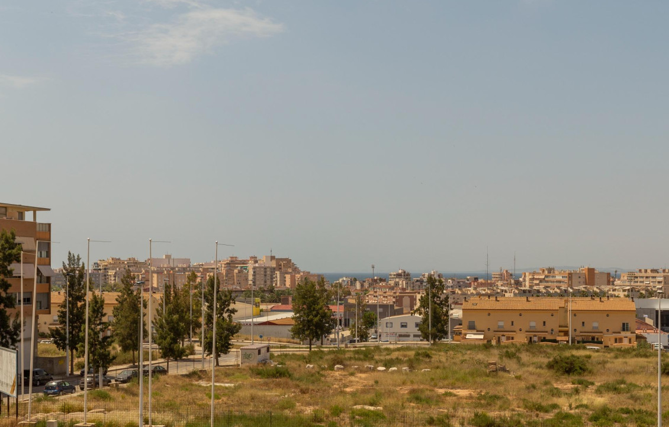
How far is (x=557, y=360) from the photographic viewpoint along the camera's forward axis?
181 feet

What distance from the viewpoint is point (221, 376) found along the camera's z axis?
5306 centimetres

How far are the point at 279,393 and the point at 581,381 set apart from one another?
2271 centimetres

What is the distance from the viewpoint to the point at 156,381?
159 ft

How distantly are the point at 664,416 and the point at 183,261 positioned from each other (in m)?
28.5

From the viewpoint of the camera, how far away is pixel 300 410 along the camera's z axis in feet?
121

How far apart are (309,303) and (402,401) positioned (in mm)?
36003

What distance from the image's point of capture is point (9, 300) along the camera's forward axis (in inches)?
1698

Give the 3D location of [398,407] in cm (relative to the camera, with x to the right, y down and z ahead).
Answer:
(383, 1152, 3822)

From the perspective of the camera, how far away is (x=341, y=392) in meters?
43.8

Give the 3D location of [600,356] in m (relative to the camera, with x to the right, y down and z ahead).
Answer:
(27.03, 14.56, 65.31)

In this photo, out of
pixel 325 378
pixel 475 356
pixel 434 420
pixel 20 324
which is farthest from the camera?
pixel 475 356

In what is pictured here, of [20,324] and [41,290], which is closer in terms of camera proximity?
[20,324]

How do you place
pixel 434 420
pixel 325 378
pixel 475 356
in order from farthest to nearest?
pixel 475 356
pixel 325 378
pixel 434 420

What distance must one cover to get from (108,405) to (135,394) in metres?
4.21

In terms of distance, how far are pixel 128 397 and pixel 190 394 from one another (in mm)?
4013

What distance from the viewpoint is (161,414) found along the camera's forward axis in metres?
34.9

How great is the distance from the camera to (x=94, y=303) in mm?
48125

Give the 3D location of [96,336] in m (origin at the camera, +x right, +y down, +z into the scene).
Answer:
(-17.78, 9.17, 47.88)

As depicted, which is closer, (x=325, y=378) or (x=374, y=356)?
(x=325, y=378)

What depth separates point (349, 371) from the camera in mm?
56531

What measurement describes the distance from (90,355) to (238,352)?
29762 millimetres

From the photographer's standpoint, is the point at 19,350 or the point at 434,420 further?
the point at 19,350
